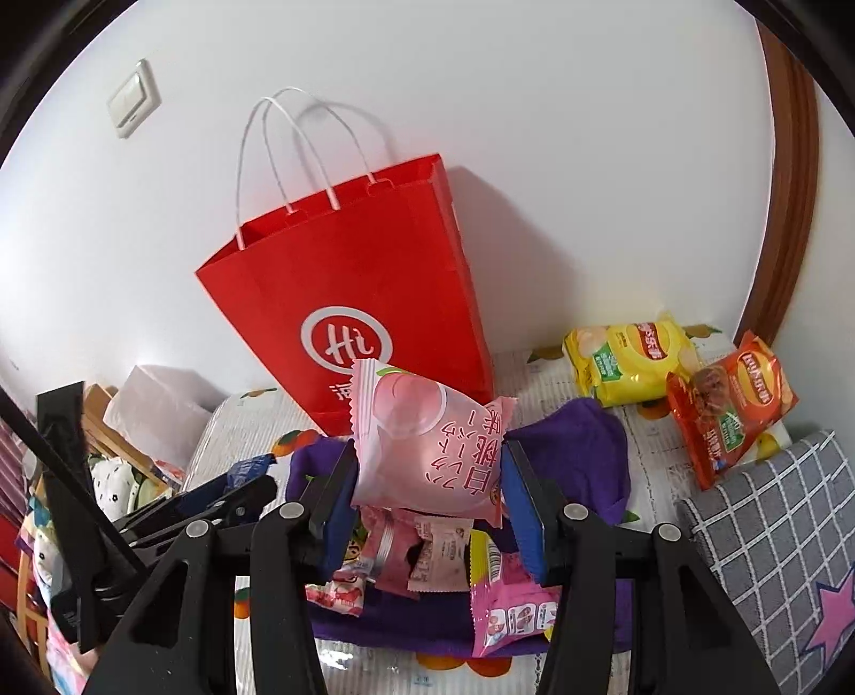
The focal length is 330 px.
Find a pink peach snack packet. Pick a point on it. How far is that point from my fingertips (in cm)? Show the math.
Where the fingertips would meet: pixel (437, 455), depth ≈ 12.9 cm
Pink peach snack packet: pixel (428, 445), depth ≈ 10.4 cm
Ahead = object depth - fingertip depth = 10.4 - 12.9 = -2.5 cm
Right of the fingertips ≈ -0.3 cm
Down from the fingertips ≈ -1.1 cm
Total distance = √(ahead² + right² + down²) = √((-2.5)² + (-0.3)² + (-1.1)²) = 2.7 cm
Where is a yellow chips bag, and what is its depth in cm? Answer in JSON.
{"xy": [621, 365], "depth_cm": 31.9}
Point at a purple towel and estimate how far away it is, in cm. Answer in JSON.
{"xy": [577, 447], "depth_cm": 29.3}
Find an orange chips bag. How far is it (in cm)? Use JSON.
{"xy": [716, 401], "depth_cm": 23.8}
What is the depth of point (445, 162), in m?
0.280
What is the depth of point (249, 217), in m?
0.311
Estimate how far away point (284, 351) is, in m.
0.301
